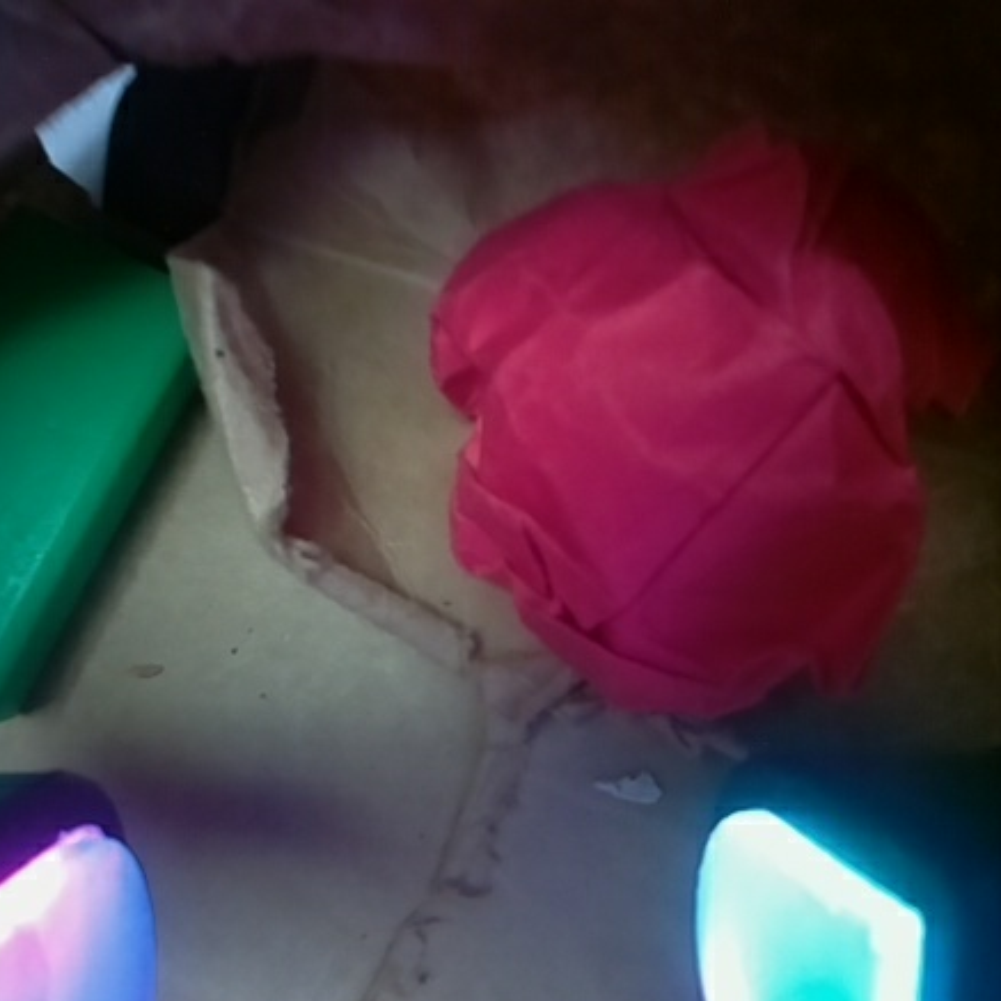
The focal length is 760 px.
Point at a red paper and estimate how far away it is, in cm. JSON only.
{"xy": [686, 360], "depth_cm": 6.1}
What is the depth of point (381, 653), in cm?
9.9
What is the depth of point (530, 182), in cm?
10.8
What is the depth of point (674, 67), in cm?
9.5
